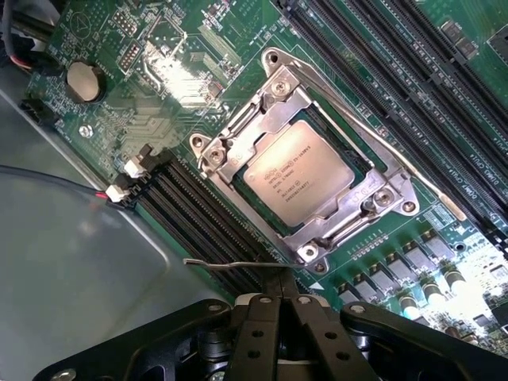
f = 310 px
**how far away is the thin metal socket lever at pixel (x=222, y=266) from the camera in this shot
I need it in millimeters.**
186

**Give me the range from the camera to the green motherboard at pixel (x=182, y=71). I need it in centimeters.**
15.6

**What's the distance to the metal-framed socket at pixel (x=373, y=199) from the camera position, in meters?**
0.148

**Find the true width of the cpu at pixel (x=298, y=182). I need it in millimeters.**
43

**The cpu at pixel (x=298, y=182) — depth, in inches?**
6.0

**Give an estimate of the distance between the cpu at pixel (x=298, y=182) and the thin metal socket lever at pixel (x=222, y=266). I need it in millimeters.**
71

